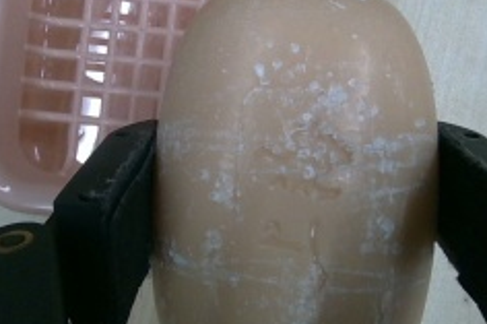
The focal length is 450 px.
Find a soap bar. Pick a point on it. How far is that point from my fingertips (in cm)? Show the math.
Where the fingertips would meet: at (292, 149), depth: about 11.2 cm
Soap bar: at (298, 124), depth: about 7.3 cm
Ahead = object depth - fingertip depth = 7.3 - 11.2 = -3.9 cm
Right of the fingertips: about -0.3 cm
Down from the fingertips: about -0.6 cm
Straight-line distance = sqrt(ahead^2 + right^2 + down^2) = sqrt((-3.9)^2 + (-0.3)^2 + (-0.6)^2) = 4.0 cm
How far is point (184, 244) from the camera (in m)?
0.076
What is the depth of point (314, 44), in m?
0.074
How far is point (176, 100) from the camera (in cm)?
8.1
